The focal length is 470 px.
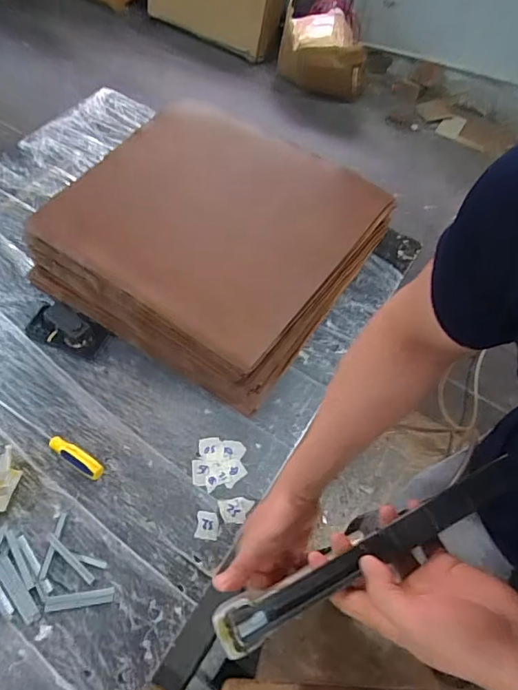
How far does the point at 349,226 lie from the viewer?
1.101m

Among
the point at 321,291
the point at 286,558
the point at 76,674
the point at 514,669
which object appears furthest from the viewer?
the point at 321,291

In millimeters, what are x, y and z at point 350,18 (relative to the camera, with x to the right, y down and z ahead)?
(452, -1605, 2307)

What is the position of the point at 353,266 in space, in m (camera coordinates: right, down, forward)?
(0.216, -0.178, 1.069)

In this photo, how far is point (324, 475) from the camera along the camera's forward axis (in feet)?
1.723

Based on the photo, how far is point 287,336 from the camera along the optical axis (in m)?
0.931

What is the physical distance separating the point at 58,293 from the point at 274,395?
0.514m

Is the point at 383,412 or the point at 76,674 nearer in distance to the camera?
the point at 383,412

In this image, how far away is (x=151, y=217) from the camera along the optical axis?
43.64 inches

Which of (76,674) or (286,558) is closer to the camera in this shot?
(286,558)

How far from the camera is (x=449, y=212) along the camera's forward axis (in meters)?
2.241

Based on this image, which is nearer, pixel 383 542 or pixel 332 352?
pixel 383 542

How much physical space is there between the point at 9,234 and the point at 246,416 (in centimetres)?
72.0

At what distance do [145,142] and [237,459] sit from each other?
2.550 feet

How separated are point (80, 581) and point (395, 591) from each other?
598 mm

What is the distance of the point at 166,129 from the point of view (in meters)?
1.139

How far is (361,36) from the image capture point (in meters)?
2.388

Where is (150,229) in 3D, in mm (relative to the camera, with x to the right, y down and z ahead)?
(-255, -271, 1102)

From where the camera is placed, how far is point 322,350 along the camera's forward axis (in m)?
1.006

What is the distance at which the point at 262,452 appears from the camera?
0.894m

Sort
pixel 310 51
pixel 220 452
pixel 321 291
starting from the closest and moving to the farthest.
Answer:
pixel 220 452 < pixel 321 291 < pixel 310 51

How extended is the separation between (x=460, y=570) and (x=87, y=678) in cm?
61.0

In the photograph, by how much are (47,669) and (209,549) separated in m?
0.287
